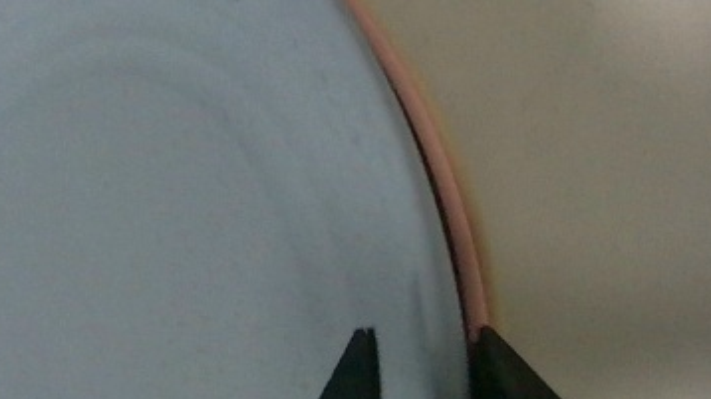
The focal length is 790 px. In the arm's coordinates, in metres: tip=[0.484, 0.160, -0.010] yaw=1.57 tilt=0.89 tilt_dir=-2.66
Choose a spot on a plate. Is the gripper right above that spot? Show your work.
Plate: pixel (96, 195)
Spot straight below the gripper: (400, 344)
Gap right in the image ≈ -0.079 m
Gap up in the image ≈ 0.031 m
Image right, in the arm's axes = (cos(yaw), sin(yaw)) = (cos(1.57), sin(1.57)) = (0.001, 1.000)
Image up, in the arm's axes = (-sin(yaw), cos(yaw)) = (-1.000, 0.001)
Move = gap right * image right + gap up * image up = -0.079 * (0.001, 1.000) + 0.031 * (-1.000, 0.001) = (-0.031, -0.079) m
Goal = tip + move = (0.484, 0.160) + (-0.031, -0.079) = (0.453, 0.081) m
Distance to move = sqrt((-0.031)^2 + (-0.079)^2) = 0.085 m
Lined up (within 0.02 m)? 0.085 >= 0.02, so no
